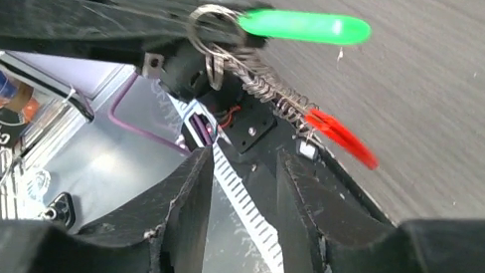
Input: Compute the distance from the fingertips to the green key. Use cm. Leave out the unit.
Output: 5.3
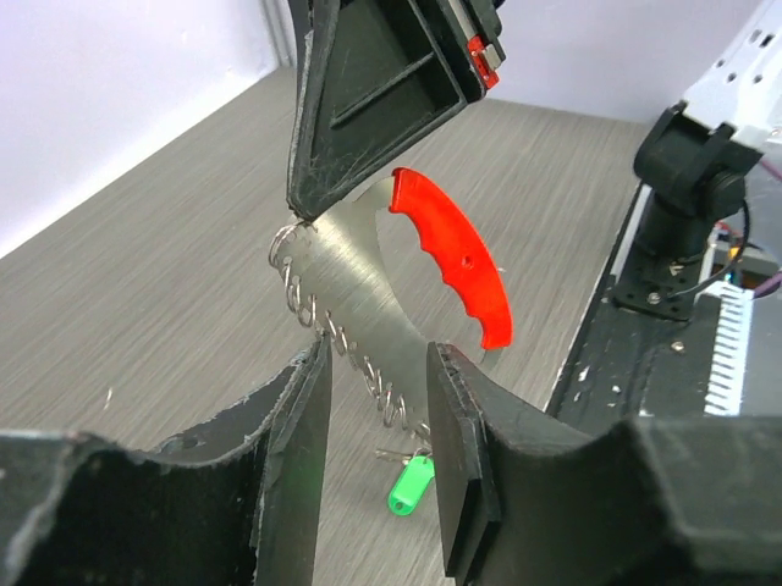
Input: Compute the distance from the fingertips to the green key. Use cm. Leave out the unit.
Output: 25.6
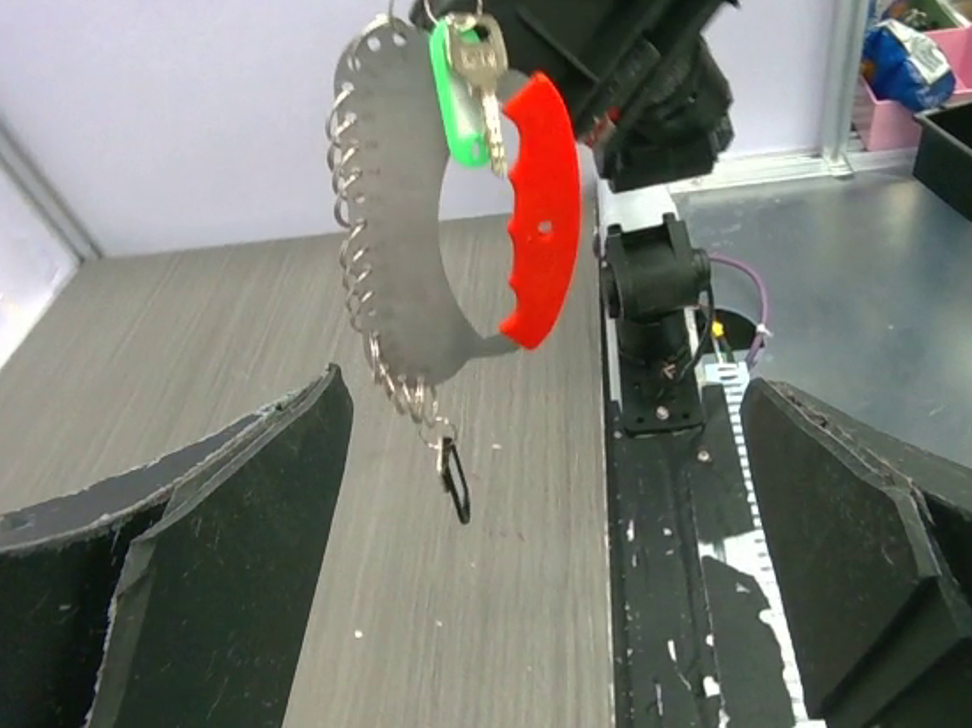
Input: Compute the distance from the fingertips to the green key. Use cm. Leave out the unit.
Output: 11.6
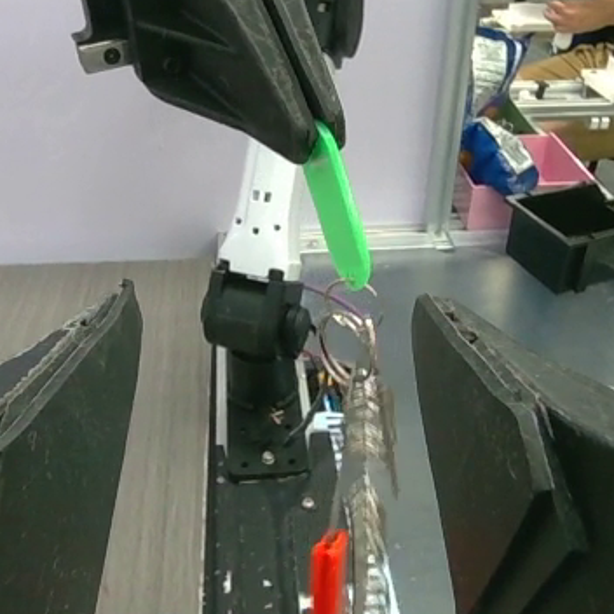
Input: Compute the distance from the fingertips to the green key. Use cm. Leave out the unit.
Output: 4.9
